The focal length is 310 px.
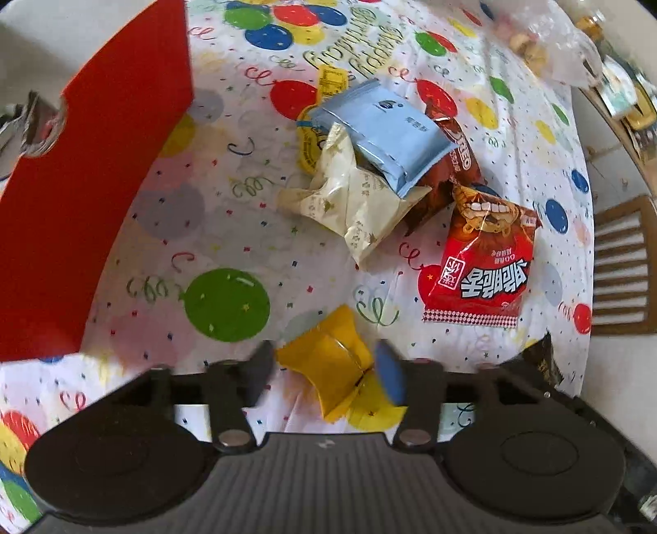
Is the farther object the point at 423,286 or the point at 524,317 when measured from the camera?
the point at 524,317

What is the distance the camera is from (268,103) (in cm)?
20.8

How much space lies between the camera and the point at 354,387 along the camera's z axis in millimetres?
182

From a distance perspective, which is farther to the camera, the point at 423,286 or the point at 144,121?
the point at 423,286

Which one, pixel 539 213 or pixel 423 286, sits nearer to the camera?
pixel 423 286

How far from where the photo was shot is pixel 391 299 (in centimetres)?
20.7

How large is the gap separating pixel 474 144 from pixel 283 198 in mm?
206

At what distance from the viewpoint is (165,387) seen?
77 millimetres

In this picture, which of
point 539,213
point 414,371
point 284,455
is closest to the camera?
point 284,455

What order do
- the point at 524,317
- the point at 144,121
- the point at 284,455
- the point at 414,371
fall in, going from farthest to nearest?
the point at 524,317
the point at 144,121
the point at 414,371
the point at 284,455

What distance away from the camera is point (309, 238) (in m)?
0.20

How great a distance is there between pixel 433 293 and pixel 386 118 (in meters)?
0.12

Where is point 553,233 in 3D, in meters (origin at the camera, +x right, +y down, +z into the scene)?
(0.259, -0.045, 0.275)

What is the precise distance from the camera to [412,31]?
0.887 feet

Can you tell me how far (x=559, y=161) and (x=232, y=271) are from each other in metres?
0.43

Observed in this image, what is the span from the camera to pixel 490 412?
0.06m

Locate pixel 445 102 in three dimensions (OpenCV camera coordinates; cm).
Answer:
(12.2, -17.3, 25.9)

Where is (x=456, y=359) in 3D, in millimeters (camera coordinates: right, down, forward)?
(101, 65, 214)

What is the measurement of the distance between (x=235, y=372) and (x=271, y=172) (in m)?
0.14

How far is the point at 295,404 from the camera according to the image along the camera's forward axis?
0.18 m

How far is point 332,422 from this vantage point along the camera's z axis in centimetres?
17.6

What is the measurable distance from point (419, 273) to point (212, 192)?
154mm

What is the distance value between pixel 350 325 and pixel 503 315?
135 millimetres
